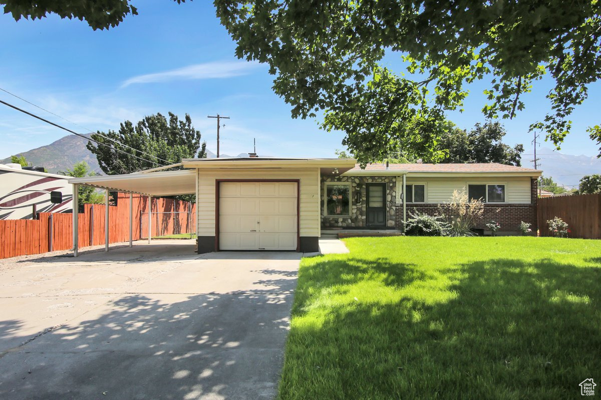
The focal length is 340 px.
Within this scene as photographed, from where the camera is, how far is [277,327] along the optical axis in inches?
170

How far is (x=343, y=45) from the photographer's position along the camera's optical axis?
5457 mm

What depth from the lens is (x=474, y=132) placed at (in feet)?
112

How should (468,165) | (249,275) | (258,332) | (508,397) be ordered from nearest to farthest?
1. (508,397)
2. (258,332)
3. (249,275)
4. (468,165)

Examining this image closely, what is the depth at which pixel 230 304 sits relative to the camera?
17.7 ft

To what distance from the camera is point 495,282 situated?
594cm

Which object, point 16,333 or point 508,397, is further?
point 16,333

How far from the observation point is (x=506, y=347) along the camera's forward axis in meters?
3.37

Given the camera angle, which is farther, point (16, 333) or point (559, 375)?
point (16, 333)

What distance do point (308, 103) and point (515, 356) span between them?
485cm

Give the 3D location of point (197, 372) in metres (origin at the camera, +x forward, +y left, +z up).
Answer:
(3.17, 0.95, -1.59)

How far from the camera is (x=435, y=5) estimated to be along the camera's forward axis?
14.3ft

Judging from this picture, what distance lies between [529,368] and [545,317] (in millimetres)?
1549

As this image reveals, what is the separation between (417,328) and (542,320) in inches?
59.5

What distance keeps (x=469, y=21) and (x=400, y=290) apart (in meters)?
3.89

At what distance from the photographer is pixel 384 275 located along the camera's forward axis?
6.73 meters

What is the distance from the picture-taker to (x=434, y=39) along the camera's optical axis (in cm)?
452

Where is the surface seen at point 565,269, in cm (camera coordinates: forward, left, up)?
(679, -522, -136)

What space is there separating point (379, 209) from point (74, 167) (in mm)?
25562

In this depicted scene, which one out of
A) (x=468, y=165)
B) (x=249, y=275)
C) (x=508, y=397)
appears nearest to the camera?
(x=508, y=397)

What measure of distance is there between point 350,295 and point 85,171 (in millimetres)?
30376

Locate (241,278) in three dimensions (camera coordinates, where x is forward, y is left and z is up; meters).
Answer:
(7.29, 1.25, -1.67)

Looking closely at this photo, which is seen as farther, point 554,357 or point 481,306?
point 481,306
